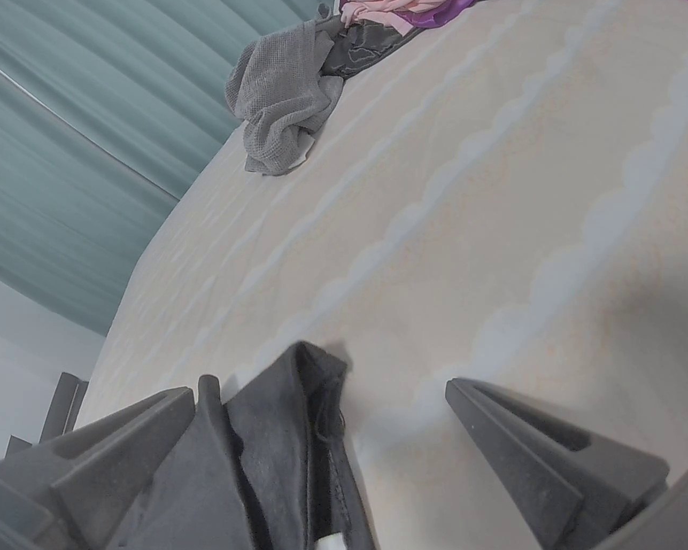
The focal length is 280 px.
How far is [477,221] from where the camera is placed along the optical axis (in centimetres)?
11.4

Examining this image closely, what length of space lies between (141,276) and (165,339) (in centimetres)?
66.0

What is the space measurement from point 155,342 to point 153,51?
4.755 ft

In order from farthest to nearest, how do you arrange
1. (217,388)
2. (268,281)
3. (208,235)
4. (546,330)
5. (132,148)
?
(132,148)
(208,235)
(268,281)
(217,388)
(546,330)

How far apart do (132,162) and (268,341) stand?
5.452 feet

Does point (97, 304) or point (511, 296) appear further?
point (97, 304)

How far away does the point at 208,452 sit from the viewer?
13.1 cm

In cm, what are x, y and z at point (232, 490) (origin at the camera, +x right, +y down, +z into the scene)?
(-5.1, 10.5, 10.8)

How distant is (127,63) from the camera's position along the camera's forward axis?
0.87 metres

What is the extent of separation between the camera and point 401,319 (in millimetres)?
118

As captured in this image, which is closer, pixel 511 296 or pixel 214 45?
pixel 511 296

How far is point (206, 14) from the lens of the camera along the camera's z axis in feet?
2.86

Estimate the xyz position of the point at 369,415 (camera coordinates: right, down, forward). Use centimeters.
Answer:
(1.1, 5.6, 10.6)

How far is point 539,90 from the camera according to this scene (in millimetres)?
116

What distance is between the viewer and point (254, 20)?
967 millimetres

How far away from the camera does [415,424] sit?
93 millimetres

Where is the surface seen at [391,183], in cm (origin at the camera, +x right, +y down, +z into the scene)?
(3.0, -5.6, 16.4)

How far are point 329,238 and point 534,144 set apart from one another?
127mm

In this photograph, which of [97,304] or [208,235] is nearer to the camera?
[208,235]

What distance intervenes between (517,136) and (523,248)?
0.06 meters

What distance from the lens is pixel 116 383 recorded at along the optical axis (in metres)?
0.40

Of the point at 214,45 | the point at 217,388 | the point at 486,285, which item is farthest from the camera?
the point at 214,45

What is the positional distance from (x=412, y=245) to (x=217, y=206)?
415 millimetres
